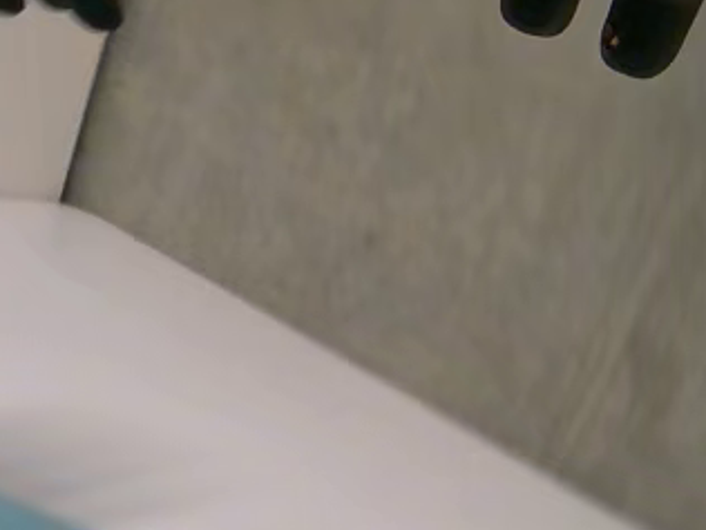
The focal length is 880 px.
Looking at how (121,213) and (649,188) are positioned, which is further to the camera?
(121,213)

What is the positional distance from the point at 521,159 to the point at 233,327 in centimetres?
26.2

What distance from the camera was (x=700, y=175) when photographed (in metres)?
0.60

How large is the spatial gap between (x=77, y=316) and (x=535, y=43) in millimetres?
391

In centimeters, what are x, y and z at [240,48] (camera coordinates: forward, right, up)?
(80.4, -10.4, 19.9)

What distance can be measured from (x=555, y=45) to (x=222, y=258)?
0.35 metres

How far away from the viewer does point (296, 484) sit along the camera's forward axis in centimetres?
50.5

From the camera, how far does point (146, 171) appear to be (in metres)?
0.86

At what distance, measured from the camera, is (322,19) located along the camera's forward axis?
75.7 cm

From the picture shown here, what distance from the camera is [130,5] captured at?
2.882ft

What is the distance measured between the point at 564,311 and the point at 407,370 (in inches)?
5.32

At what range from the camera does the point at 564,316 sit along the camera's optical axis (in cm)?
65.0

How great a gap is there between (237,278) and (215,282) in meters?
0.03

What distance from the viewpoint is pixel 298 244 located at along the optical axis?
0.77 metres

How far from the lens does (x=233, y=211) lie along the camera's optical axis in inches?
31.81

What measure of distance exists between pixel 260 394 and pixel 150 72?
401 mm

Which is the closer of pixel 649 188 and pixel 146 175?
pixel 649 188

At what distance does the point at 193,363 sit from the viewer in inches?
24.52

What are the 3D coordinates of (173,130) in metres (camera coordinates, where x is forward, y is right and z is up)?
(0.846, -0.176, 0.130)

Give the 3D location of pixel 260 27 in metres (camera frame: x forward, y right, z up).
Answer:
(0.792, -0.085, 0.214)
